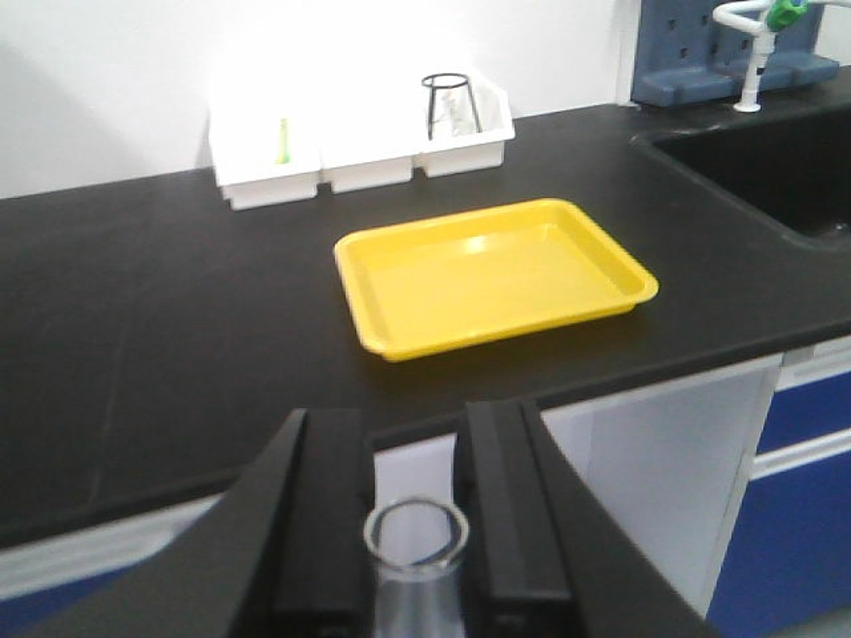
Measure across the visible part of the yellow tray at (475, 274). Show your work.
True size ≈ 33.2 cm
Endpoints: (349, 302), (616, 244)
Size in pixels = √((616 - 349)² + (302 - 244)²) = 273 px
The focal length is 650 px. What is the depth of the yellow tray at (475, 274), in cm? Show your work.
Distance = focal length · true size / size in pixels = 650 · 33.2 / 273 = 79.0 cm
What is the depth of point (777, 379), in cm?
75.3
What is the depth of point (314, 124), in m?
1.014
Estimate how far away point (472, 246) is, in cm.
88.0
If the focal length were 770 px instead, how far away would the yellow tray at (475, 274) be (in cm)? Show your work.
Distance = focal length · true size / size in pixels = 770 · 33.2 / 273 = 93.6 cm
